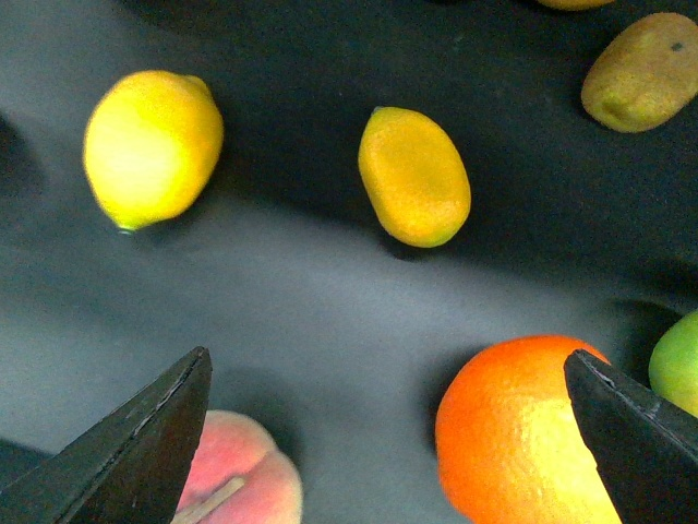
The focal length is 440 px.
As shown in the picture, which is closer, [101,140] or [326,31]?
[101,140]

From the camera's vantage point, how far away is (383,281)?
0.26m

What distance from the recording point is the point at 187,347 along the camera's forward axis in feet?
0.84

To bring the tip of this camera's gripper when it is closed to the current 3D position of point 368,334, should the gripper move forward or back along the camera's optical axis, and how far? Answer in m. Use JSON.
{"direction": "forward", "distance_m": 0.156}

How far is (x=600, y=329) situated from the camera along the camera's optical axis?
255mm

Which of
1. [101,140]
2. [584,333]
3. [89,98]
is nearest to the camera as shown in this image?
[101,140]

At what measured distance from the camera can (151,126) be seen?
225 mm

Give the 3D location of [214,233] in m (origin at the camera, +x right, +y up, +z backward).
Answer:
(-0.084, 0.021, -0.269)

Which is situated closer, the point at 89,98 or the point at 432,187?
the point at 432,187

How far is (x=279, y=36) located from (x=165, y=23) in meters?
0.08

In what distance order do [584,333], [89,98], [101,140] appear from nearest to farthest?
1. [101,140]
2. [584,333]
3. [89,98]

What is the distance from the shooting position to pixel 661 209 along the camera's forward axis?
271mm

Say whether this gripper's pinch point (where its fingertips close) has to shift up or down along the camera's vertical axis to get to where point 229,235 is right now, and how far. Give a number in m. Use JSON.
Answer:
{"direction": "up", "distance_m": 0.042}

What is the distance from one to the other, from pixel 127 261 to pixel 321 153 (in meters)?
0.14

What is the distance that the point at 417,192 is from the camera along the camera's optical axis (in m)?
0.23

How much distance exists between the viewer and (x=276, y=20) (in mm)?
298

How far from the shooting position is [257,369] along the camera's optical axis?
0.832ft

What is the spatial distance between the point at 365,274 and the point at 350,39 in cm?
16.3

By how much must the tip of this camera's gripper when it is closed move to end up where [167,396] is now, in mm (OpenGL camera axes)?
(-41, -1, 21)

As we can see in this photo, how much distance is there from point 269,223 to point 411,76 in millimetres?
136

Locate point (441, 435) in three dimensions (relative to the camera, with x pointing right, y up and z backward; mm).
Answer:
(42, -77, -199)

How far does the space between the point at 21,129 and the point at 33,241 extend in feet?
0.26

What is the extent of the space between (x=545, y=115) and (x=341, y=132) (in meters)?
0.13

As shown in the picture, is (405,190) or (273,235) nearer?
(405,190)

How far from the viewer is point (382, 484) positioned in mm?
242

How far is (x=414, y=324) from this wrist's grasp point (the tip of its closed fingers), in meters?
0.16

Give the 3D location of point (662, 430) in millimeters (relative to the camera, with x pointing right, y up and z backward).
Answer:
(53, -28, -73)
